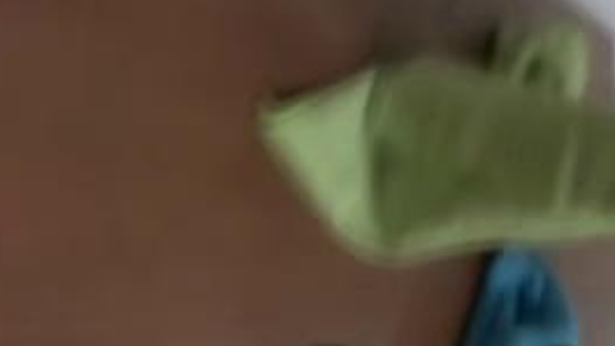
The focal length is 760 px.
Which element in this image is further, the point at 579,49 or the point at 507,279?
the point at 579,49

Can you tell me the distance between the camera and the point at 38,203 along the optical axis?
295 mm

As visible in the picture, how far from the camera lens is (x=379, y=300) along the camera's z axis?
490 millimetres

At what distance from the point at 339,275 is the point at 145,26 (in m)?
0.193

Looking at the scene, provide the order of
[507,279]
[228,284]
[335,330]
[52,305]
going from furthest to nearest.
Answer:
[507,279] > [335,330] > [228,284] > [52,305]

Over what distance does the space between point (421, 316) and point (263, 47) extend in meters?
0.239

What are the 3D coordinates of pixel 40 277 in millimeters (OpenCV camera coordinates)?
(-95, 37, 297)

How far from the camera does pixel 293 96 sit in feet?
1.366

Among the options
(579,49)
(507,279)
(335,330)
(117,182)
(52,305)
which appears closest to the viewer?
(52,305)

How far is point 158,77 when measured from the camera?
34.1 centimetres

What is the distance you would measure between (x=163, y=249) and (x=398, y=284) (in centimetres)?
21.0

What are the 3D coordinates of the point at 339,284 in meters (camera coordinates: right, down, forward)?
(0.021, 0.065, 0.453)

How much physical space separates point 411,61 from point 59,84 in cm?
28.2

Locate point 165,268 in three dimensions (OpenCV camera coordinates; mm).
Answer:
(-59, 40, 345)

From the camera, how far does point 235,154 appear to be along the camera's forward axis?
37.9 centimetres

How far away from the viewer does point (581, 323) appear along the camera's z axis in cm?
84.6

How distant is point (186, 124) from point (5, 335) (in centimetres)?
11.4

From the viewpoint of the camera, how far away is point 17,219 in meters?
0.289

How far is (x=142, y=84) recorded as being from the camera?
334mm

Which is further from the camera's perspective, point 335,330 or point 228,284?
point 335,330

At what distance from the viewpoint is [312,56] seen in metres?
0.430

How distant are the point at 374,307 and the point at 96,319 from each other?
211 mm

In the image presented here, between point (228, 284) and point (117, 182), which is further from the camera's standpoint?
point (228, 284)
